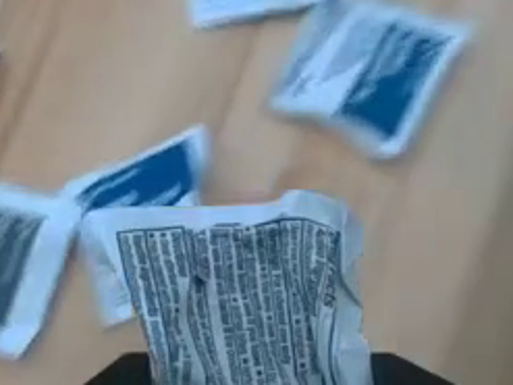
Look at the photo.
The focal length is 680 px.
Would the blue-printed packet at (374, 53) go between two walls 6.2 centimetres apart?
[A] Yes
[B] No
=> [A] Yes
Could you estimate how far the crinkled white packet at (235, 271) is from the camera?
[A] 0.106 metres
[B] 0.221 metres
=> [A] 0.106 metres
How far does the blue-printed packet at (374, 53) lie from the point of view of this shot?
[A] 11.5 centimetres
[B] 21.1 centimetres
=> [B] 21.1 centimetres
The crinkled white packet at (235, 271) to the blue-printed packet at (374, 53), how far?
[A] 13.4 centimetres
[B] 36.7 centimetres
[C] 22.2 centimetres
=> [A] 13.4 centimetres
